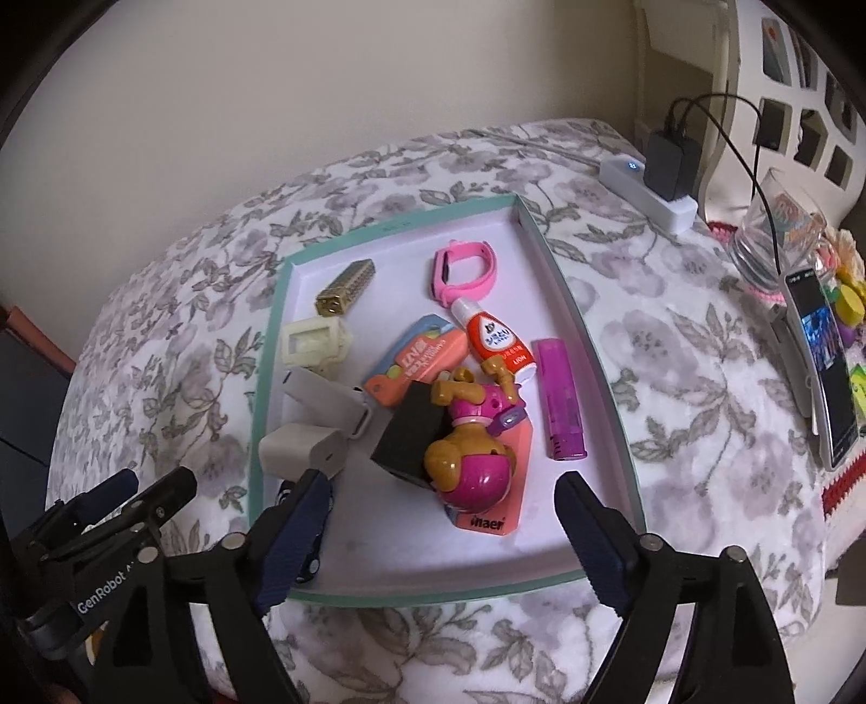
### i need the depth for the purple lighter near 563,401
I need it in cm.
18.9

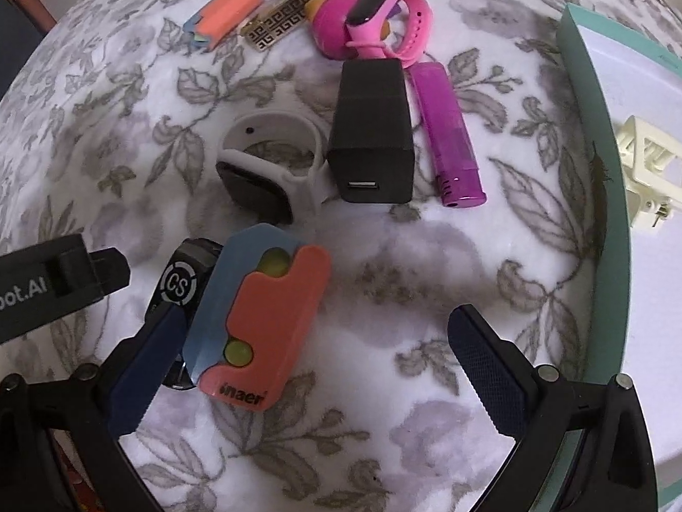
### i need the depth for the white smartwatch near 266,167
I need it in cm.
11.9

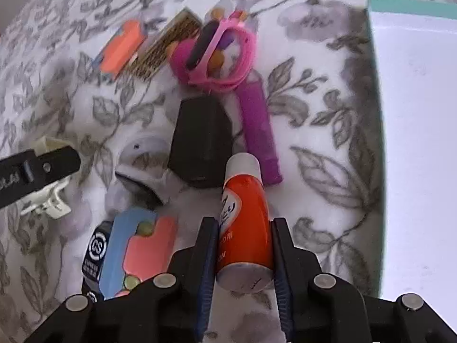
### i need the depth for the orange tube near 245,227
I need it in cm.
10.4

